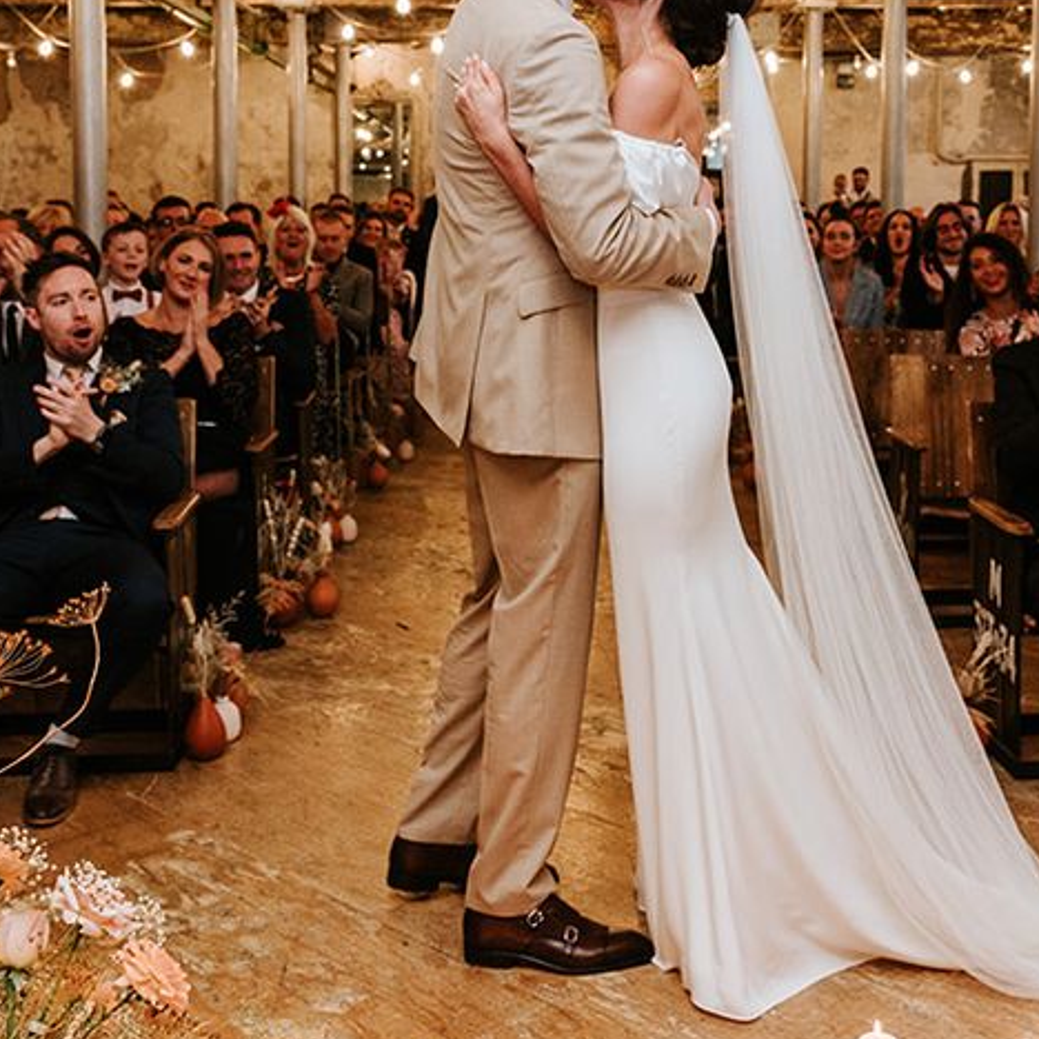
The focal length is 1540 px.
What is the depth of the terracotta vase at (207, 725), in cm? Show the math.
Opposite edges: (196, 699), (211, 762)
Actual span ~ 15.3 cm
Apparent span = sqrt((211 - 196)**2 + (762 - 699)**2) = 65 px
Distance = focal length * actual span / apparent span = 1540 * 15.3 / 65 = 362.5 cm
